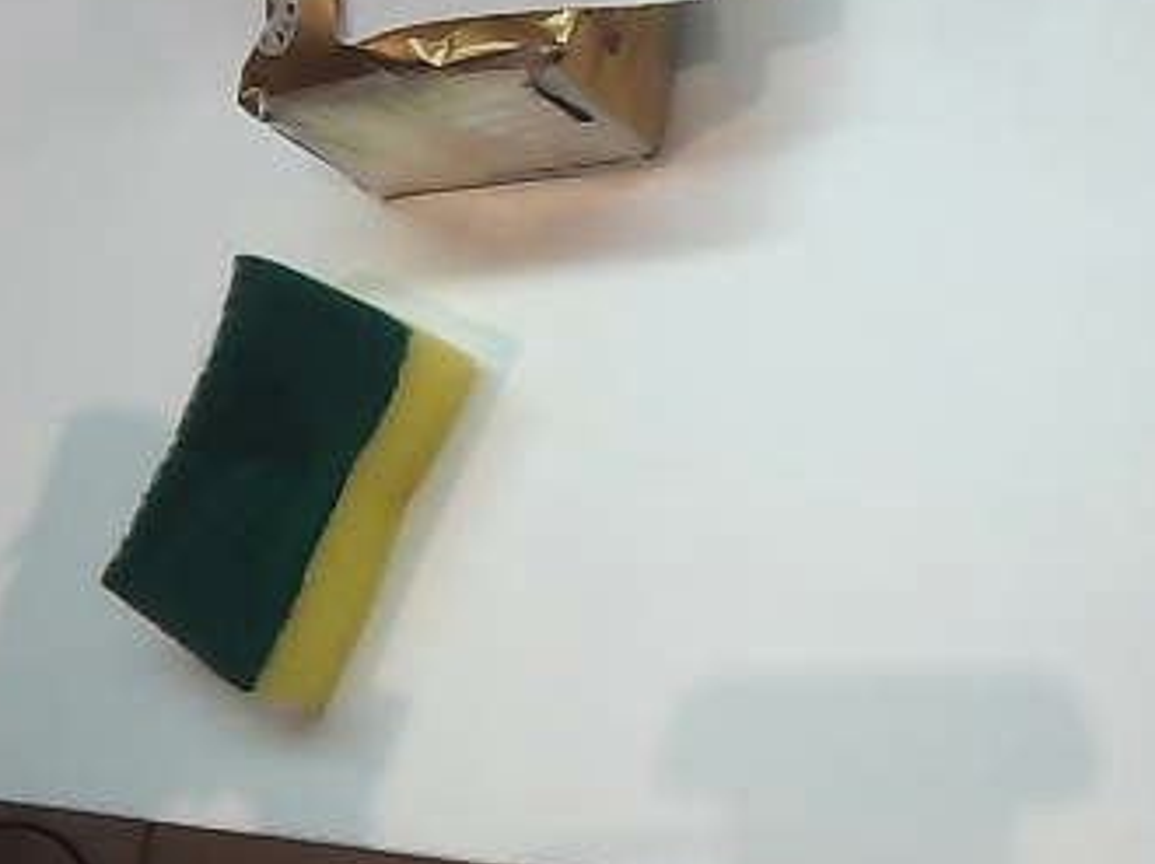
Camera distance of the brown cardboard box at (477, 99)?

The range from the camera to the brown cardboard box at (477, 99) is 37.5 cm.

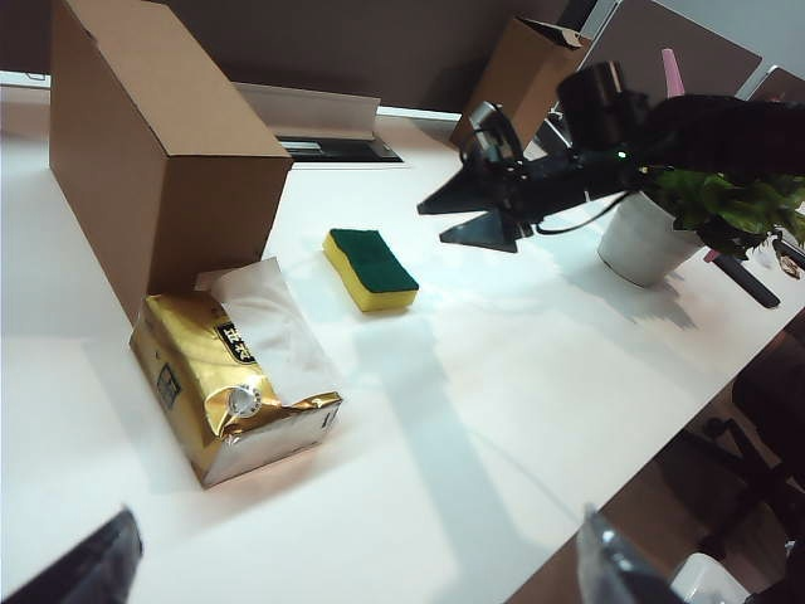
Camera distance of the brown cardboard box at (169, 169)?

The range from the camera to the brown cardboard box at (169, 169) is 36.3 cm.

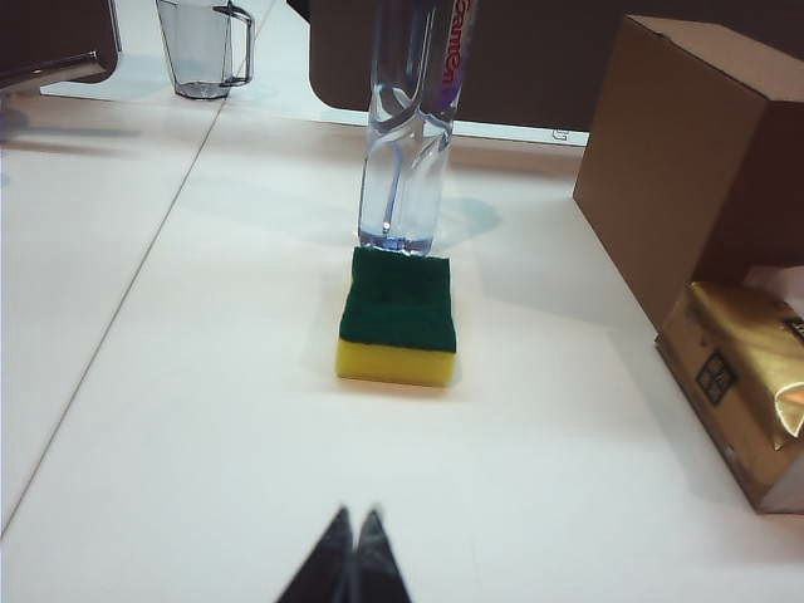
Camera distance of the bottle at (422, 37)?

The range from the camera to the bottle at (422, 37) is 35.7 cm.

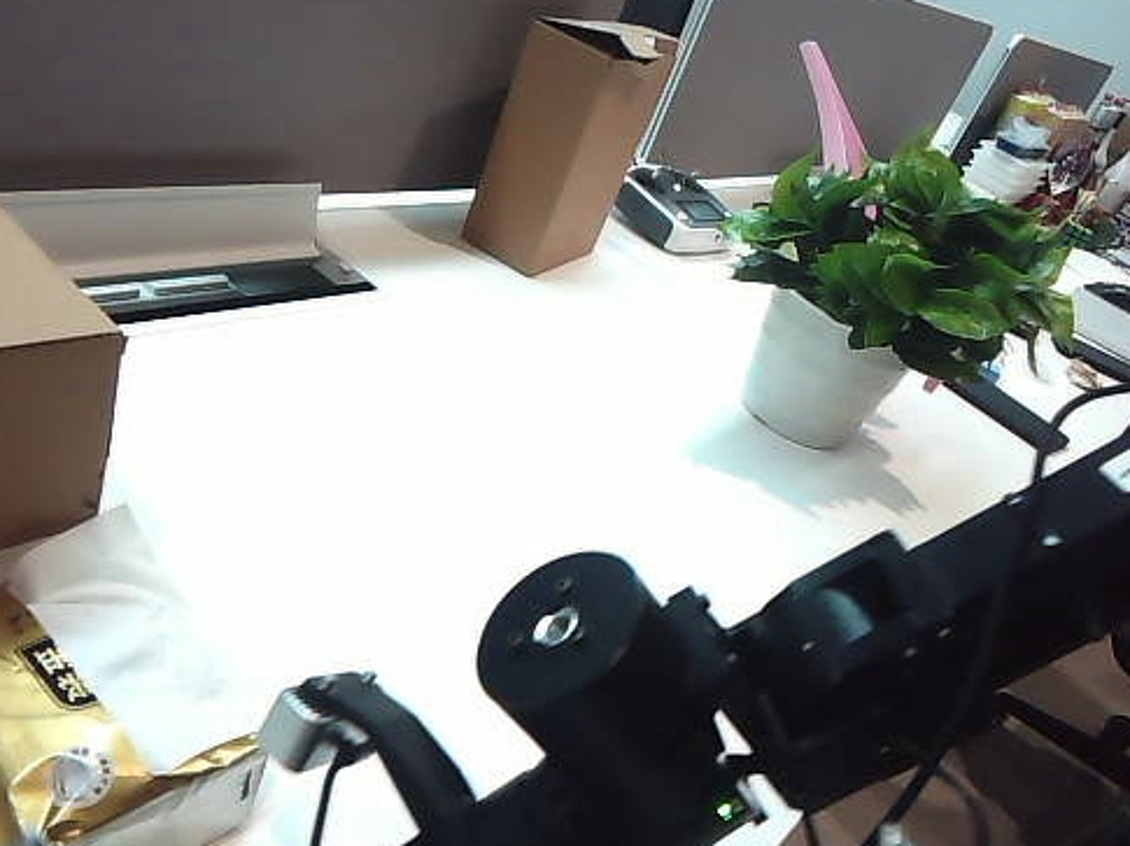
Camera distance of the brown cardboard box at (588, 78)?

The range from the camera to the brown cardboard box at (588, 78) is 102.4 cm.

